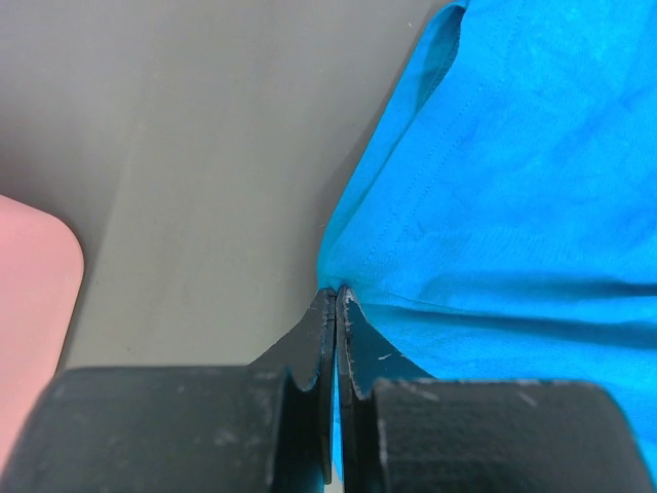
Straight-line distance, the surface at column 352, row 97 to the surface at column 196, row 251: 3.9 in.
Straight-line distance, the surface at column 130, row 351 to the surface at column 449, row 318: 6.0 in.
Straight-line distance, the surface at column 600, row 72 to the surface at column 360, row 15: 3.9 in.
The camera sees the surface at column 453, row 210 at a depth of 6.6 in.
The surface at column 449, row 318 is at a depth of 6.8 in.
